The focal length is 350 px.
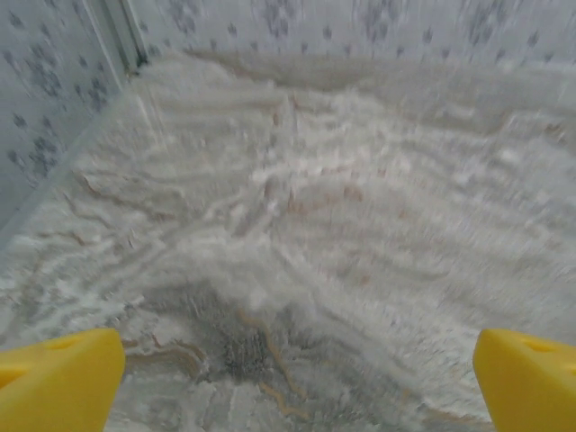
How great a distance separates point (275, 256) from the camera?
23.4cm

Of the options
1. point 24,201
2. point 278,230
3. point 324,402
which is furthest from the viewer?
point 24,201

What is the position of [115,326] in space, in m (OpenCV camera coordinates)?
(-0.104, 0.064, 0.205)

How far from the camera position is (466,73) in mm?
381

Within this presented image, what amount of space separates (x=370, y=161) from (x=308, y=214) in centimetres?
7.8

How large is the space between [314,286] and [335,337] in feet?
0.112

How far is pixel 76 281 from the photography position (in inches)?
8.89

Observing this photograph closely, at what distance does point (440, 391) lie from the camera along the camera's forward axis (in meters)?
0.179

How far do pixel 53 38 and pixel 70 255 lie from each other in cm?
25.6

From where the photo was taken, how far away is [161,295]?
0.217m

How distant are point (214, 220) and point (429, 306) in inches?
6.07

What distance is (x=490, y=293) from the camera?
0.213 meters

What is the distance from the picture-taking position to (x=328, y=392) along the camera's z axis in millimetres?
180

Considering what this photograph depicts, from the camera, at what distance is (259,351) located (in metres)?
0.194

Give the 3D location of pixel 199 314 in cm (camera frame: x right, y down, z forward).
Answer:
(-5.5, 5.8, 20.9)

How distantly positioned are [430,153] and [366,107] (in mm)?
83

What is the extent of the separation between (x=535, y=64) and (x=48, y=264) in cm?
50.8

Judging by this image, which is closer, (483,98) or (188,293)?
(188,293)

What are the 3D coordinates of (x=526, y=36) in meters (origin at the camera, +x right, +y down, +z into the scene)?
(0.264, -0.203, 0.393)

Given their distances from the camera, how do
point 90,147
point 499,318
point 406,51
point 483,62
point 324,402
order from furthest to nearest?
point 406,51 → point 483,62 → point 90,147 → point 499,318 → point 324,402

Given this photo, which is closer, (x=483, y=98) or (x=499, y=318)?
(x=499, y=318)

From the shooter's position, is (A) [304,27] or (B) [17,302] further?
(A) [304,27]

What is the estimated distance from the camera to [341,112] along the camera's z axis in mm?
339
